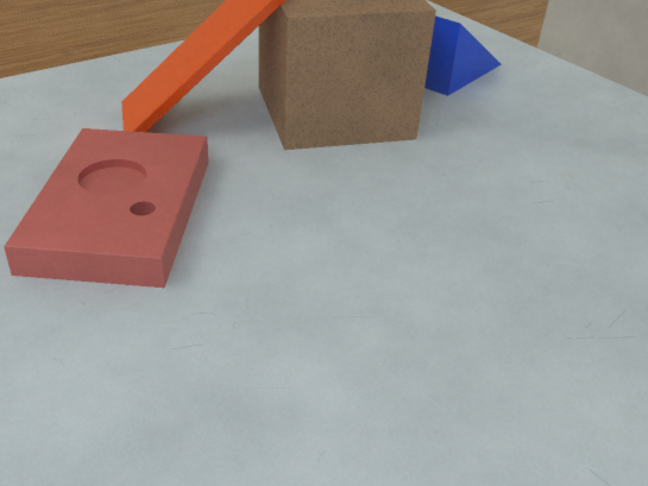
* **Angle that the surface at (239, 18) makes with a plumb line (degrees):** 49
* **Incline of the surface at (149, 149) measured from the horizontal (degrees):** 0
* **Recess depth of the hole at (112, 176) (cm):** 0.4
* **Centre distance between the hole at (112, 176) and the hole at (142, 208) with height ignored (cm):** 3.1
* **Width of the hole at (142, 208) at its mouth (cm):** 1.1
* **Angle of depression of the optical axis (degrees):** 36
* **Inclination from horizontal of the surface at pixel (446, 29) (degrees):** 90
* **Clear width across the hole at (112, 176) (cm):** 3.1
